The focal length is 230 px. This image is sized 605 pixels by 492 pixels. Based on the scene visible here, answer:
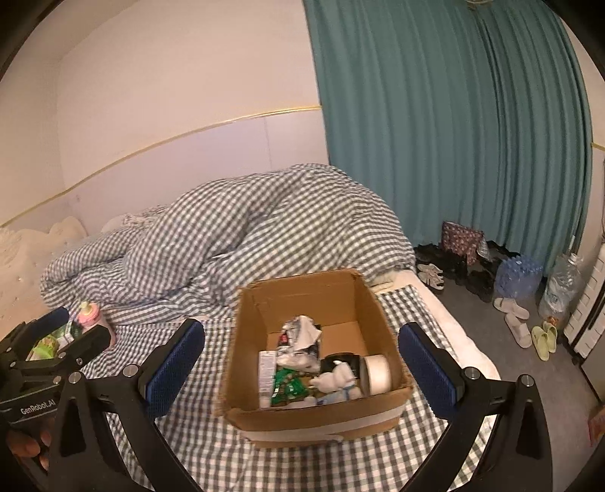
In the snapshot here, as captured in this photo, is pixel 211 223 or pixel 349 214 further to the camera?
pixel 349 214

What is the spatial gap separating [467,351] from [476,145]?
5.765 ft

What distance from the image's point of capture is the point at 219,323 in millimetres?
573

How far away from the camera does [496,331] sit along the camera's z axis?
92.6 centimetres

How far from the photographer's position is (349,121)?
122.6 cm

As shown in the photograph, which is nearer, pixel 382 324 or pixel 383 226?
pixel 382 324

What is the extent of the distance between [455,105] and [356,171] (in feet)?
3.206

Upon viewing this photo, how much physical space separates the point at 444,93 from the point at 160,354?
1899mm

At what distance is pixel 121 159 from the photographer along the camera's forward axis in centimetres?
111.6

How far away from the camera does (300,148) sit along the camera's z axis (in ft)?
4.068

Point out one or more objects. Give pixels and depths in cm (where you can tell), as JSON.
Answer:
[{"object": "white tape roll", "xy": [379, 372], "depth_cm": 28.5}, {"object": "open cardboard box", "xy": [303, 413], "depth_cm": 20.4}, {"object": "water jug", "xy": [560, 287]}, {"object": "tall white carton", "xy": [267, 374], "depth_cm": 37.1}, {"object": "small white plush", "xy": [337, 378], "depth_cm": 32.2}, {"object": "bed", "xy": [212, 450]}]

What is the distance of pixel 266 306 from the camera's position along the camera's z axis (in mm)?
466

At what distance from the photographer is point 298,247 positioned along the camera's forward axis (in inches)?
21.19

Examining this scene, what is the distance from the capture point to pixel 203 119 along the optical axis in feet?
3.629

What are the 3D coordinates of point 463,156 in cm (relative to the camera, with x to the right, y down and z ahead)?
(123.6, -74.9, 135.8)

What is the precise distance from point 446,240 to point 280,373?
175.8cm

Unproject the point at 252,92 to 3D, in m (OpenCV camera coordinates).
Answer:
(-0.284, -0.911, 1.066)

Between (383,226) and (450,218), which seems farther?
(450,218)
